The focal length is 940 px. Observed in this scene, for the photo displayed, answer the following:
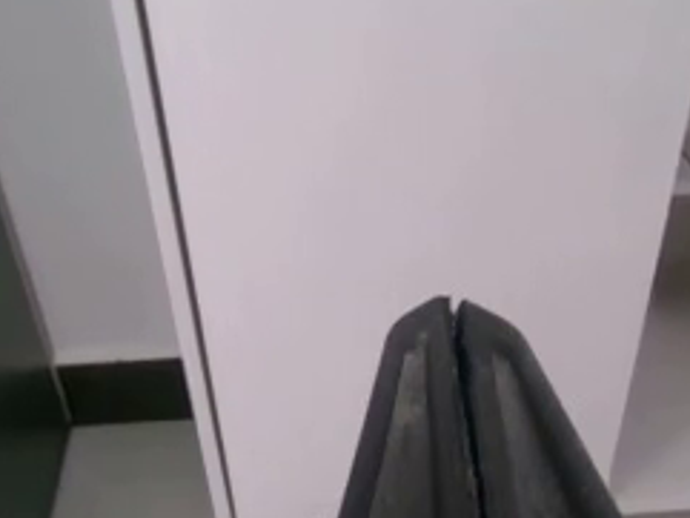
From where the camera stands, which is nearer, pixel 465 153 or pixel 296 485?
pixel 465 153

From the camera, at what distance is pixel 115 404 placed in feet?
2.201

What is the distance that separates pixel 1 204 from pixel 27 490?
175mm

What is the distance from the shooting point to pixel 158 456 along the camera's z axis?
649 mm

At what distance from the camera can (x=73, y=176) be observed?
0.580m

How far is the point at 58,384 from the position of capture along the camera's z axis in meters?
0.659

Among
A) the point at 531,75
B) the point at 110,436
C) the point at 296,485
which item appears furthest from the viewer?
the point at 110,436

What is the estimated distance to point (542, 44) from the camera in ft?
1.070

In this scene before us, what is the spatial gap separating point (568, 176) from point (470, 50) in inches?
2.52

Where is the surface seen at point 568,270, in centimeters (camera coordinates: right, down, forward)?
(9.1, 0.5, 38.0)

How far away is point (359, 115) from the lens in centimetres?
33.6

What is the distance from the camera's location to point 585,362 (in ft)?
1.343

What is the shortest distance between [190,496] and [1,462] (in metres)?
0.133

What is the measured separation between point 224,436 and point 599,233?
0.607 ft

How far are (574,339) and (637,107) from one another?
10.7 centimetres

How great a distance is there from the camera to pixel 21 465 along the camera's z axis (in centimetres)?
56.5

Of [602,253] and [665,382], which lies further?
[665,382]

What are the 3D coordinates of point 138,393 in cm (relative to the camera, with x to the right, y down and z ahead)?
(-14.6, 9.7, 66.6)

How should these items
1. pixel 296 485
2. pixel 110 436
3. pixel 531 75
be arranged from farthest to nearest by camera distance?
pixel 110 436
pixel 296 485
pixel 531 75

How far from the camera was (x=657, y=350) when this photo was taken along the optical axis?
0.564m

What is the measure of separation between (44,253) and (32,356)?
68 millimetres

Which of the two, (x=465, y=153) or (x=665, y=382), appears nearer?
(x=465, y=153)

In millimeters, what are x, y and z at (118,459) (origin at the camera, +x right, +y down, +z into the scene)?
(-158, 140, 648)
